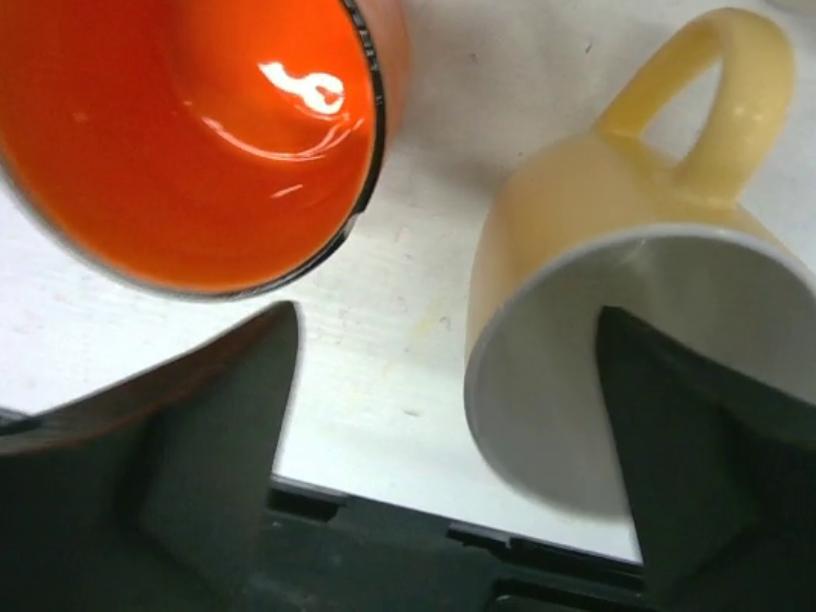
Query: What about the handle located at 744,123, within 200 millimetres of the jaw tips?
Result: Yes.
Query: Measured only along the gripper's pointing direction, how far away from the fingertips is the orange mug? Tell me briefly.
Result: 88 millimetres along the approach axis.
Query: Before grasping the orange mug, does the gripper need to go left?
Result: Yes.
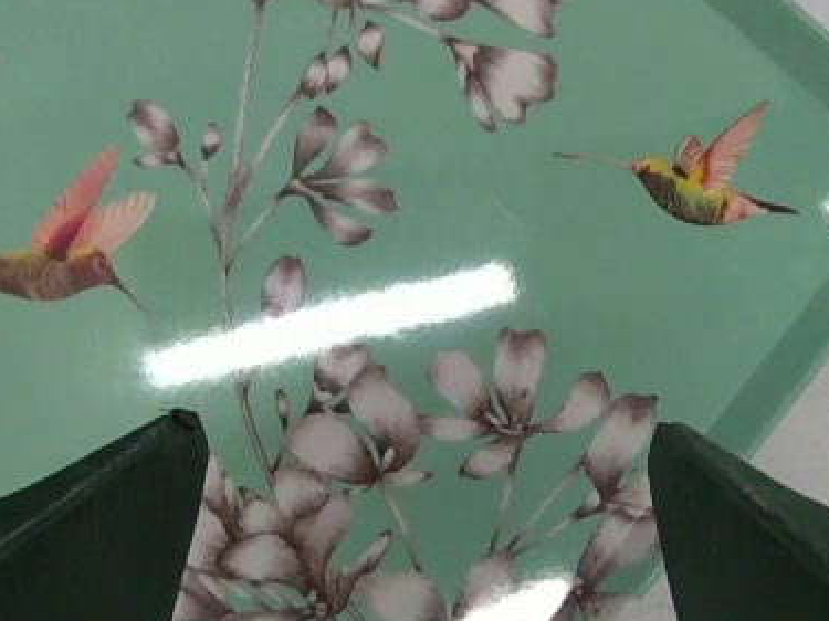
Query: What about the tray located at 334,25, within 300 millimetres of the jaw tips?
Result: Yes.
